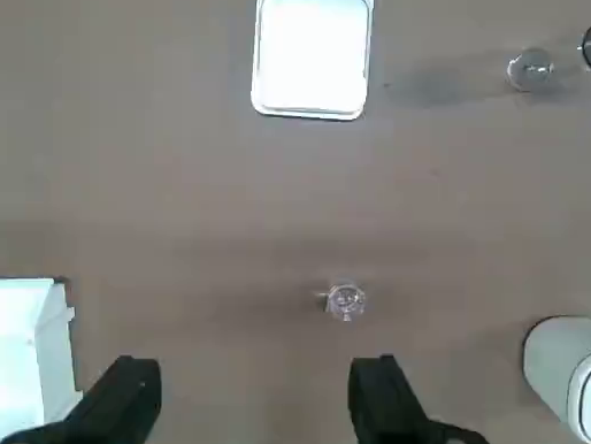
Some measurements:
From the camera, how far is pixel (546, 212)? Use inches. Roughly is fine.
25 inches

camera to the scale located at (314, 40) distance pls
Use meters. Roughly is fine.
0.56 meters

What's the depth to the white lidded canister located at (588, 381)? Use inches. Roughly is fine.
21 inches

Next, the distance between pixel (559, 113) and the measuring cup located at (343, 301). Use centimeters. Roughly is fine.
40 centimeters

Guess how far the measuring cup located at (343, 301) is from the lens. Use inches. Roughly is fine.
26 inches

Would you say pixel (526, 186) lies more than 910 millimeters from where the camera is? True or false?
False

